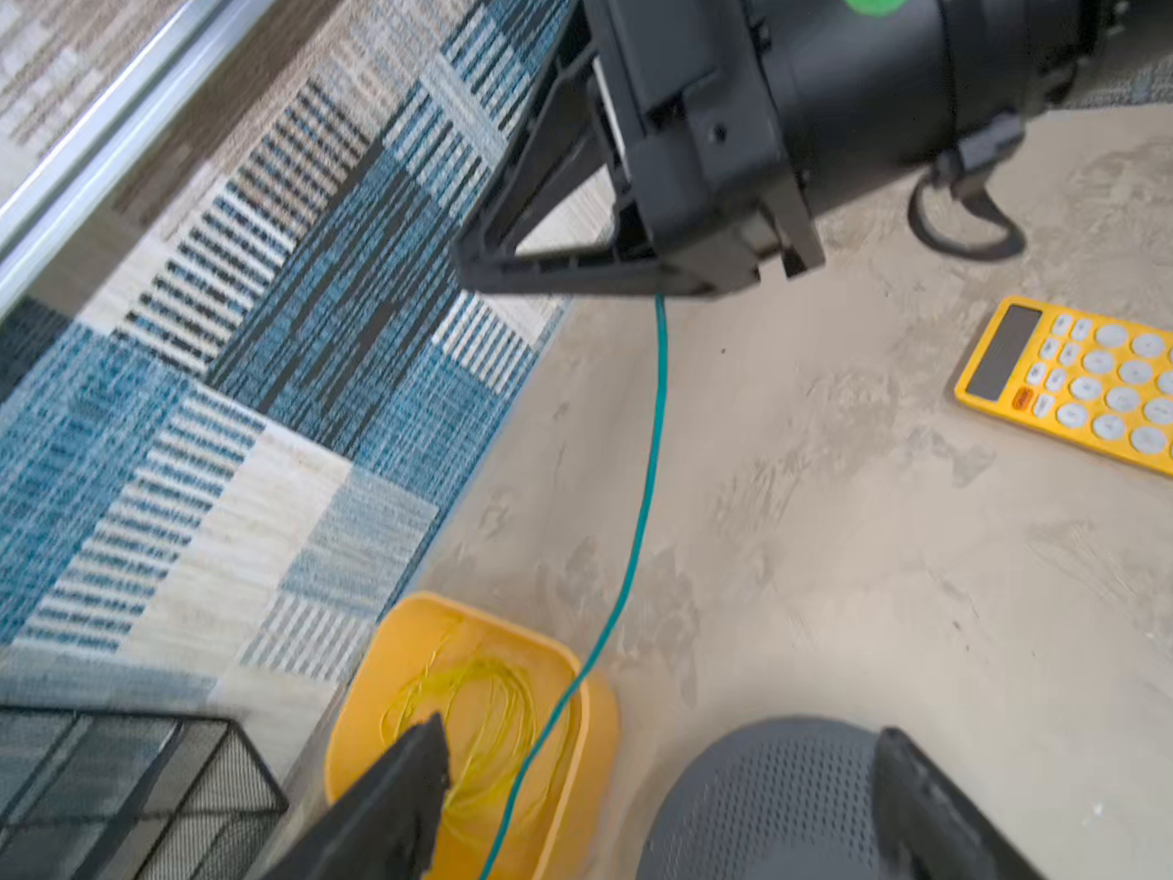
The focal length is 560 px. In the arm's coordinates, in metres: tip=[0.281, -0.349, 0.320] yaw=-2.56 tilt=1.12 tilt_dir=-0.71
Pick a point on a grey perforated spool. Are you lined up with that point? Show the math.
Grey perforated spool: pixel (762, 829)
Going straight down, the gripper lands at: (912, 809)
Error right in the image ≈ -0.066 m
Error up in the image ≈ -0.008 m
Image right, in the arm's axes = (cos(yaw), sin(yaw)) = (cos(-2.56), sin(-2.56)) = (-0.836, -0.549)
Image up, in the arm's axes = (-sin(yaw), cos(yaw)) = (0.549, -0.836)
Move = error right * image right + error up * image up = -0.066 * (-0.836, -0.549) + (-0.008) * (0.549, -0.836) = (0.051, 0.043) m
New position = tip + move = (0.281, -0.349) + (0.051, 0.043) = (0.332, -0.306) m
Distance to move = sqrt(0.051^2 + 0.043^2) = 0.067 m
Lined up (within 0.02 m)? 0.067 >= 0.02, so no
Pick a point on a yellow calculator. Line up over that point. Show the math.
Yellow calculator: pixel (1142, 391)
Going straight down, the gripper lands at: (912, 809)
Error right in the image ≈ 0.187 m
Error up in the image ≈ 0.201 m
Image right, in the arm's axes = (cos(yaw), sin(yaw)) = (cos(-2.56), sin(-2.56)) = (-0.836, -0.549)
Image up, in the arm's axes = (-sin(yaw), cos(yaw)) = (0.549, -0.836)
Move = error right * image right + error up * image up = 0.187 * (-0.836, -0.549) + 0.201 * (0.549, -0.836) = (-0.046, -0.271) m
New position = tip + move = (0.281, -0.349) + (-0.046, -0.271) = (0.235, -0.620) m
Distance to move = sqrt((-0.046)^2 + (-0.271)^2) = 0.275 m
Lined up already (within 0.02 m)? 0.275 >= 0.02, so no
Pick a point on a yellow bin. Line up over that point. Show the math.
Yellow bin: pixel (547, 846)
Going straight down, the gripper lands at: (912, 809)
Error right in the image ≈ -0.206 m
Error up in the image ≈ -0.014 m
Image right, in the arm's axes = (cos(yaw), sin(yaw)) = (cos(-2.56), sin(-2.56)) = (-0.836, -0.549)
Image up, in the arm's axes = (-sin(yaw), cos(yaw)) = (0.549, -0.836)
Move = error right * image right + error up * image up = -0.206 * (-0.836, -0.549) + (-0.014) * (0.549, -0.836) = (0.165, 0.125) m
New position = tip + move = (0.281, -0.349) + (0.165, 0.125) = (0.446, -0.224) m
Distance to move = sqrt(0.165^2 + 0.125^2) = 0.207 m
Lined up already (within 0.02 m)? 0.207 >= 0.02, so no
